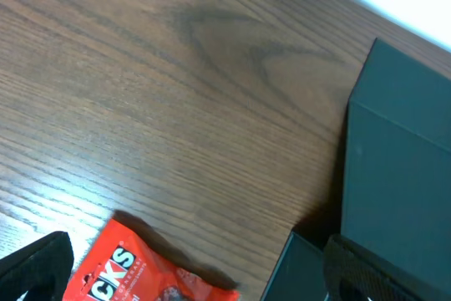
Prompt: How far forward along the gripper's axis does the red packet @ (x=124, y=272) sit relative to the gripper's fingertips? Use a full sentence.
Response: The forward offset of the red packet @ (x=124, y=272) from the gripper's fingertips along the gripper's pointing direction is 11.1 cm.

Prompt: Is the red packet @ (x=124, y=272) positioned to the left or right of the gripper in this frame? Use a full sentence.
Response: To reach the red packet @ (x=124, y=272), the hand has to go left.

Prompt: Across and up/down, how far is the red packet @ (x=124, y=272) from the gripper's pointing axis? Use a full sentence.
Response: To line the gripper up with the red packet @ (x=124, y=272) in its own frame, it should move 6.9 cm left and 14.8 cm down.

